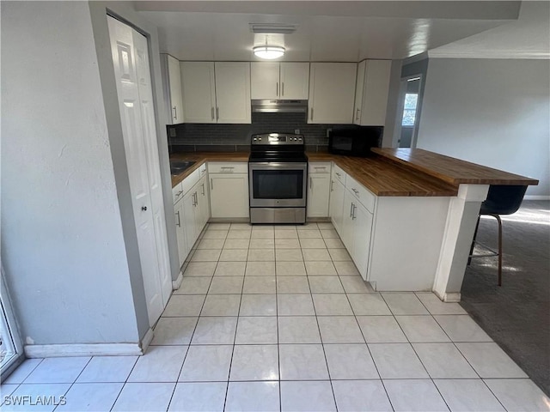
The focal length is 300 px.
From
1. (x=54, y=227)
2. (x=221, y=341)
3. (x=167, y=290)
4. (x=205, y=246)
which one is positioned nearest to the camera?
(x=54, y=227)

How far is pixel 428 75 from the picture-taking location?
476 cm

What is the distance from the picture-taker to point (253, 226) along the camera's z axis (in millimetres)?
3971

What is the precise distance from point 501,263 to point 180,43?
358 cm

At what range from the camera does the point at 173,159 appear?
3.71 m

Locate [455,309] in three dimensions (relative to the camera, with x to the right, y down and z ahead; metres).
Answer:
(1.39, 0.80, 2.28)

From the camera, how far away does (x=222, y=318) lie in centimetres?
218

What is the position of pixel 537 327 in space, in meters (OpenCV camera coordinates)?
(1.87, 0.87, 2.11)

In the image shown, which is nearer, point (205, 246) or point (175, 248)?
point (175, 248)

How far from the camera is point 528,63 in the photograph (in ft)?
15.5

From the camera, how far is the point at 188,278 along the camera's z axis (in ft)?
8.87

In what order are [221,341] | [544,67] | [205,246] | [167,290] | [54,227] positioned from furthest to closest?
[544,67] > [205,246] > [167,290] > [221,341] > [54,227]

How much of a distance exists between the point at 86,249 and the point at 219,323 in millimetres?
1009

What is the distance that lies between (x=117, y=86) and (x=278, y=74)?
8.41 ft

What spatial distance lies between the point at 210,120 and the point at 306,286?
251 cm

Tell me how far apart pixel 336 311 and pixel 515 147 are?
4905 millimetres

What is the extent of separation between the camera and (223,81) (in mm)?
3754

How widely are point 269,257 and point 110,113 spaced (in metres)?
2.05

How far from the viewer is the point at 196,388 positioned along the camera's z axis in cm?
162

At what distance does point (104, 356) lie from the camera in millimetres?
1831

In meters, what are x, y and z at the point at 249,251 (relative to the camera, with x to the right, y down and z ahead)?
(-0.28, 0.50, 3.23)

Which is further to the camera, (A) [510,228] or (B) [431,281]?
(A) [510,228]

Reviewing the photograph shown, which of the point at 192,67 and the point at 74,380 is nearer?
the point at 74,380
